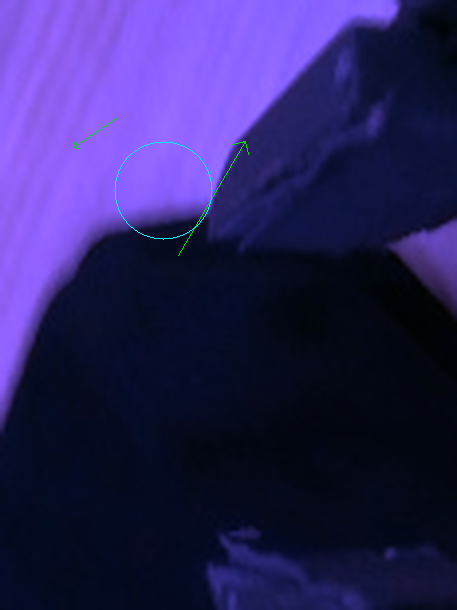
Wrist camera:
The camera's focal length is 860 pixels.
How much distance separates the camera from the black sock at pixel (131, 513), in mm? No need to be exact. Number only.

155

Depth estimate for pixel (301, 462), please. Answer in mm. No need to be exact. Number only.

138

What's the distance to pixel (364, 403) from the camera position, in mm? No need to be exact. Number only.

131

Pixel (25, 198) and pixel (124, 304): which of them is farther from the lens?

pixel (25, 198)

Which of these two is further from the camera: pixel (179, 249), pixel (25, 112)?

pixel (25, 112)

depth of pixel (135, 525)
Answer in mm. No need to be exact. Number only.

155

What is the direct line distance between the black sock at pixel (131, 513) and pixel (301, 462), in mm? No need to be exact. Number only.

37

